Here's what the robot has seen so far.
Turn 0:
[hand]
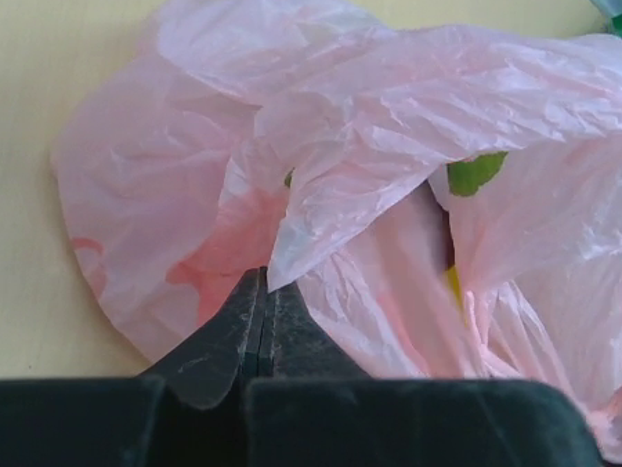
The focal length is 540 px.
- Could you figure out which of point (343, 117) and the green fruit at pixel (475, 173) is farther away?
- The green fruit at pixel (475, 173)
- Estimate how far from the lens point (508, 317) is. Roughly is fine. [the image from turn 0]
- 8 inches
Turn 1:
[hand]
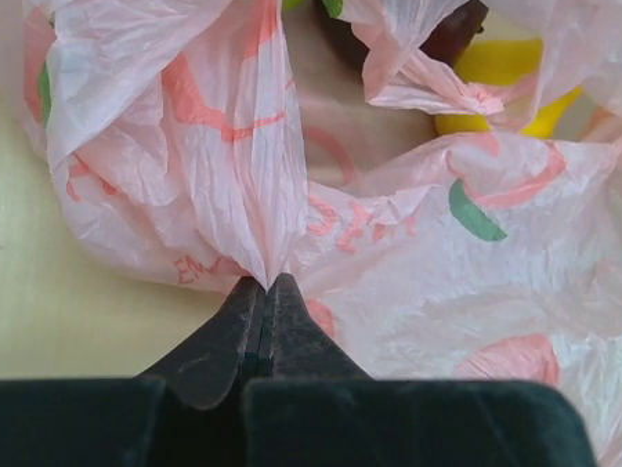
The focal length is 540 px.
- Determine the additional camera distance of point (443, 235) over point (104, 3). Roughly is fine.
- 3 inches
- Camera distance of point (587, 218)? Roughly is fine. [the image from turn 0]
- 7 inches
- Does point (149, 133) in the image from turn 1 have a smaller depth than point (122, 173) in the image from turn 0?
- Yes
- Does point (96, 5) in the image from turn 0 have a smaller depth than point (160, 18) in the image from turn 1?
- No
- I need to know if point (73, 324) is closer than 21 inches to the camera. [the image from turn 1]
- Yes
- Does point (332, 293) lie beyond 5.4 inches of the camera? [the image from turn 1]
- Yes
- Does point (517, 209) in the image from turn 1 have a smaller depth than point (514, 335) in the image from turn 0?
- No
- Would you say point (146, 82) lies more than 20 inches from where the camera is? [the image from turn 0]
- No
